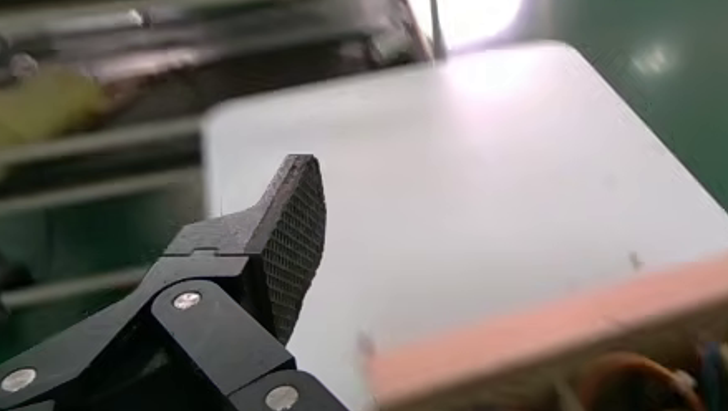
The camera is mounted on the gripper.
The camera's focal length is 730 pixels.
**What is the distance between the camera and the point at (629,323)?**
Roughly 36.4 cm from the viewpoint.

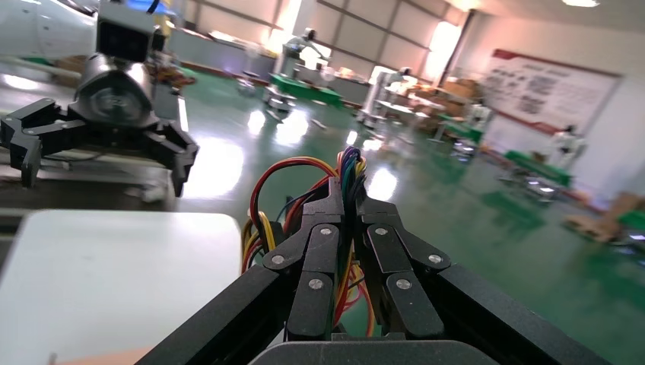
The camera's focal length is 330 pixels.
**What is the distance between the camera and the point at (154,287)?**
Roughly 70.2 cm from the viewpoint.

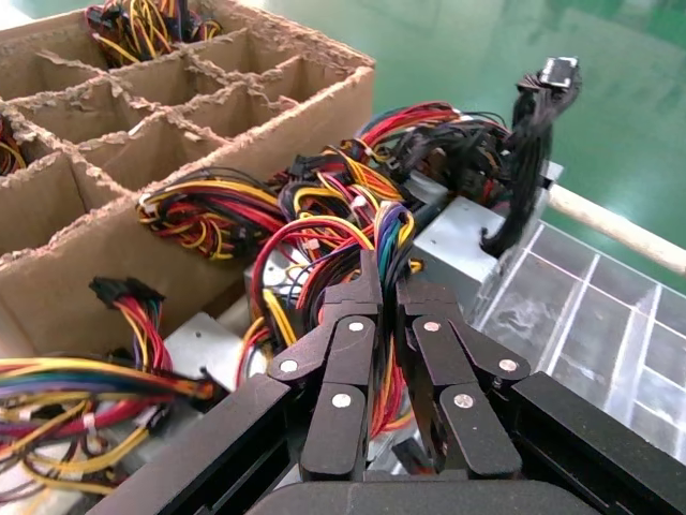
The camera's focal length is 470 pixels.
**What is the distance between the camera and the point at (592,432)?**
Roughly 8.0 cm from the viewpoint.

